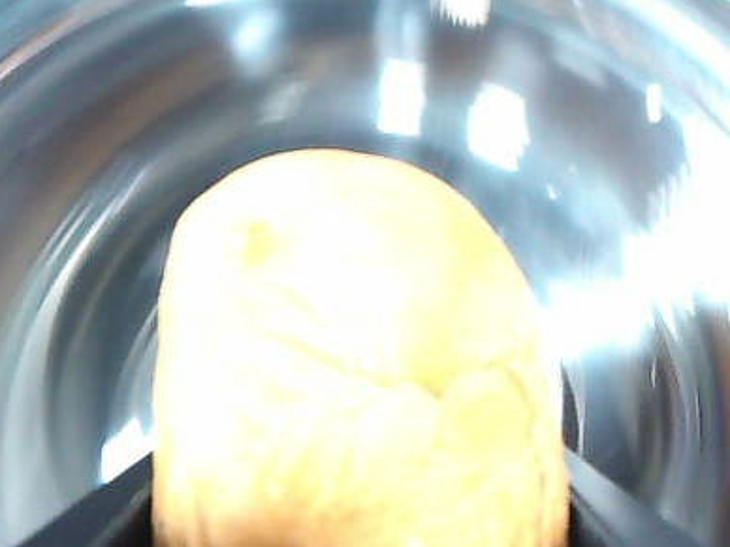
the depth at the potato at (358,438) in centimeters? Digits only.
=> 9.3
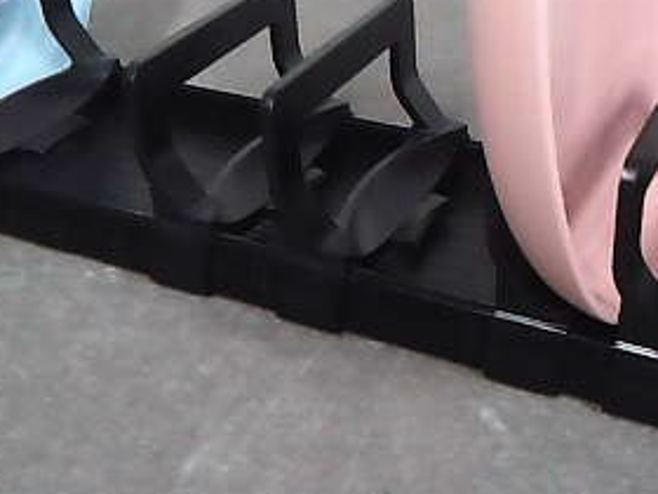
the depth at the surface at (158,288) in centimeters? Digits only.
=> 37.4
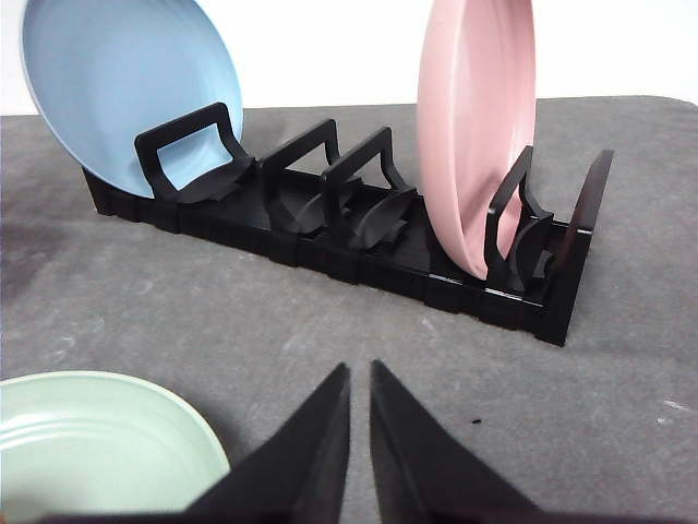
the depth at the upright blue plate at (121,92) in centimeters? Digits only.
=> 41.9
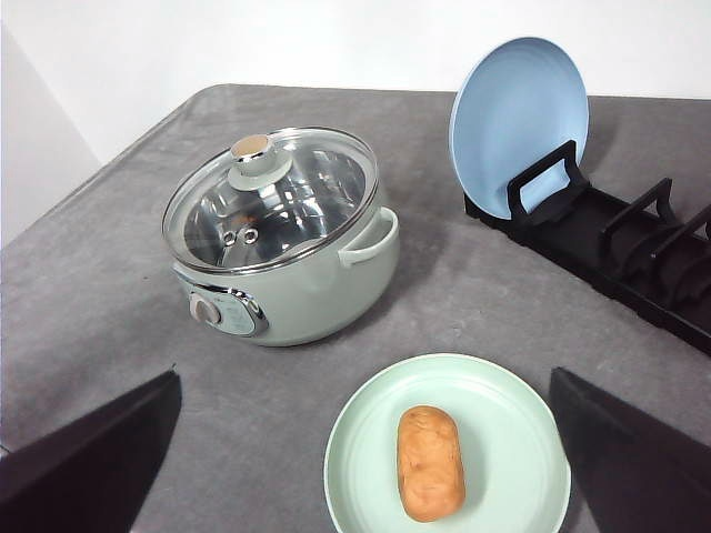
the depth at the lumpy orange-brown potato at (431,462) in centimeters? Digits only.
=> 38.6
